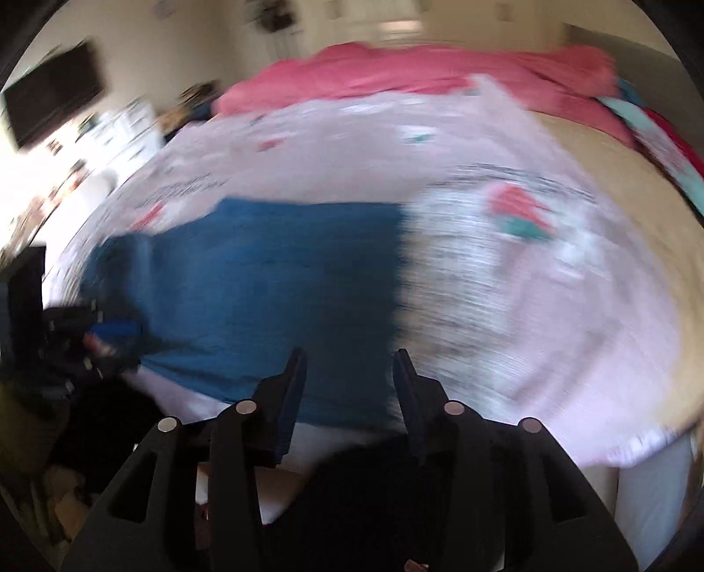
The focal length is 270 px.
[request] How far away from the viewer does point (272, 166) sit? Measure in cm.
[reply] 41 centimeters.
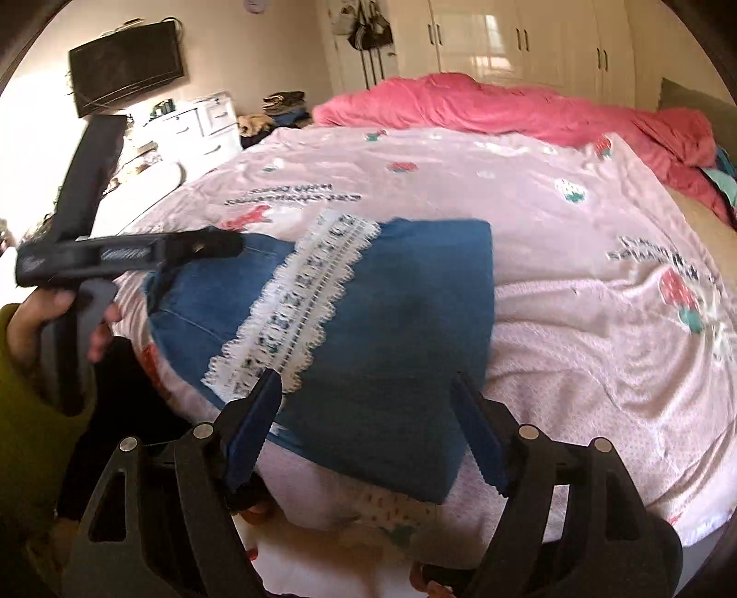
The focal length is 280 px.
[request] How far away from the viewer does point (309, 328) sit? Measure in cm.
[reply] 20 centimeters.
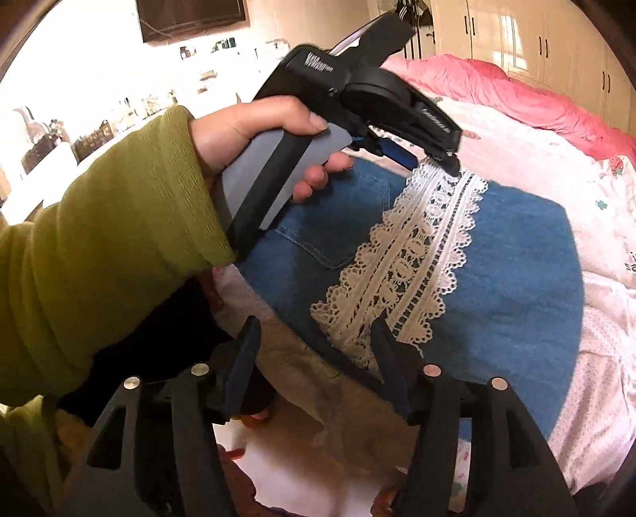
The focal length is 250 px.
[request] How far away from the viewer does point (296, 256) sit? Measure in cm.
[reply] 17 centimeters.
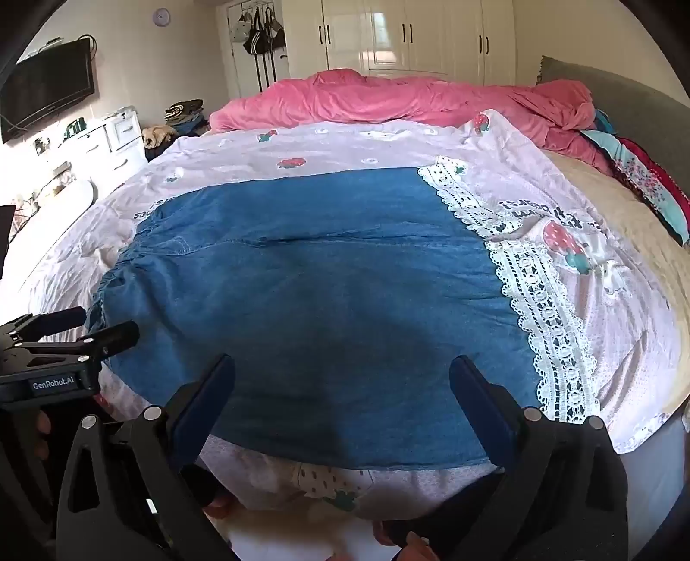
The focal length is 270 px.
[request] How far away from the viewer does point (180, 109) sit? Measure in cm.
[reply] 159 centimeters.
